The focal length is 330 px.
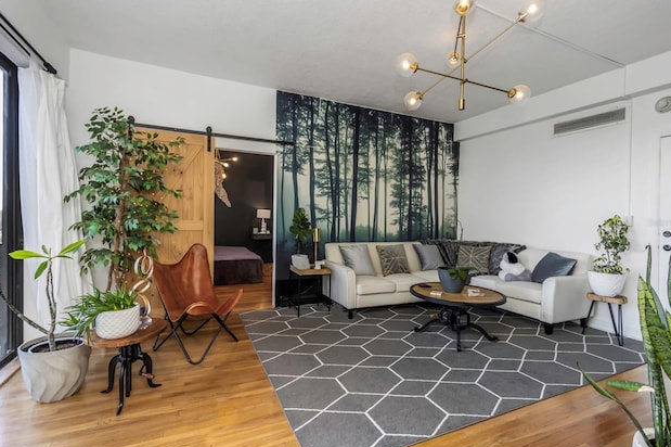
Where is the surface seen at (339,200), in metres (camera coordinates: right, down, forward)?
(0.07, -0.35, 4.85)

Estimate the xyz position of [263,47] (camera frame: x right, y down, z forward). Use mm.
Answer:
(-716, -1765, 3276)

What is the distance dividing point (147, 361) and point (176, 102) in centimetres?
293

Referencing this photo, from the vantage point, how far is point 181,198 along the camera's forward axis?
3.76 meters

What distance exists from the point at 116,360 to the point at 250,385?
0.92 meters

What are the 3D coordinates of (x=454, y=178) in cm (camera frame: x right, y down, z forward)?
(211, -80, 575)

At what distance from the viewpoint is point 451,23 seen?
277 cm

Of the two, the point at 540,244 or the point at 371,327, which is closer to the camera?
the point at 371,327

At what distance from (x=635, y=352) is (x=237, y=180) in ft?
23.4

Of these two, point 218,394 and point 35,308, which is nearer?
point 218,394

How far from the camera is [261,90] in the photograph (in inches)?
170

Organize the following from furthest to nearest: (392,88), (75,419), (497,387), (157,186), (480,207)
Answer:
(480,207), (392,88), (157,186), (497,387), (75,419)

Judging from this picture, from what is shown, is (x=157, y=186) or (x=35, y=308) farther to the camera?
(x=157, y=186)

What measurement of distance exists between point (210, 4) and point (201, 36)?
0.55 metres

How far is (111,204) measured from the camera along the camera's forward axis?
3184mm

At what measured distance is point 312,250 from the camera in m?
4.70

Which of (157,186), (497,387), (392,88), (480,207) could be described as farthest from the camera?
(480,207)

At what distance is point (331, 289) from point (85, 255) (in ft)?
8.84

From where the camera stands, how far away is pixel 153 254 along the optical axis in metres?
3.38

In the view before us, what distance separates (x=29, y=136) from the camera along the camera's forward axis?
8.58 feet

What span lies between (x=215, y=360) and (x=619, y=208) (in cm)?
451

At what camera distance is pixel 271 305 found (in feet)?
14.5

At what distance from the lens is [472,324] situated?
11.3 ft
